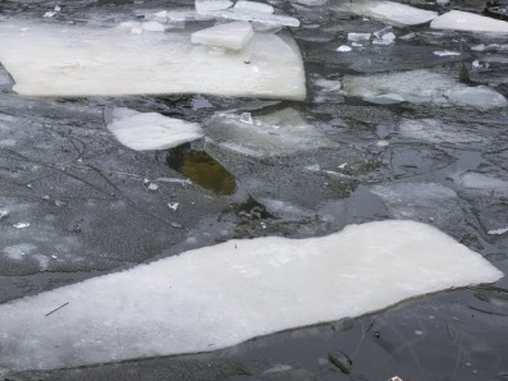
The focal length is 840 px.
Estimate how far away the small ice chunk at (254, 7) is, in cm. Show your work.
Edges: (234, 4), (274, 10)
Actual size: about 25.6 cm
Size in pixels = sqrt((274 - 234)^2 + (10 - 4)^2) = 40 px
Depth = focal length * actual size / size in pixels = 840 * 25.6 / 40 = 537.6 cm
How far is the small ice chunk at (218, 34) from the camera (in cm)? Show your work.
Edges: (190, 36), (253, 36)
Actual size: about 35.0 cm
Size in pixels = 253 - 190 = 63 px
Depth = focal length * actual size / size in pixels = 840 * 35.0 / 63 = 466.7 cm
